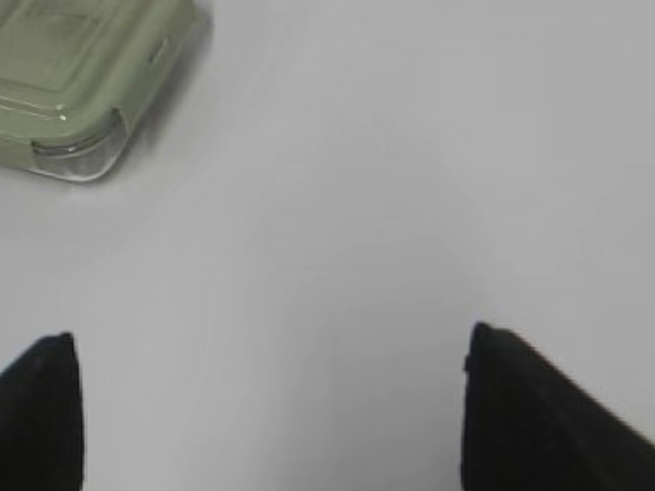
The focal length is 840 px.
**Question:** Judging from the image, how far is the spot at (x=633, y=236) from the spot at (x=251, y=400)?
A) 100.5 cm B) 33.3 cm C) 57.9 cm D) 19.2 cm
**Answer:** D

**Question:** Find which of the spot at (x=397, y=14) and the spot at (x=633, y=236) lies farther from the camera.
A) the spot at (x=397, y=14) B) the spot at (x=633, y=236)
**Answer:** A

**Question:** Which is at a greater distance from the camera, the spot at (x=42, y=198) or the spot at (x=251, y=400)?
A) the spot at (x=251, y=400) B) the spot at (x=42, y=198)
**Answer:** B

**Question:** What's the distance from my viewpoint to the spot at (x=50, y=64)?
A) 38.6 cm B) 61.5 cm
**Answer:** A

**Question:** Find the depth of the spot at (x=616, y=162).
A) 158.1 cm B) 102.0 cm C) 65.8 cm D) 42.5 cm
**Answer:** D

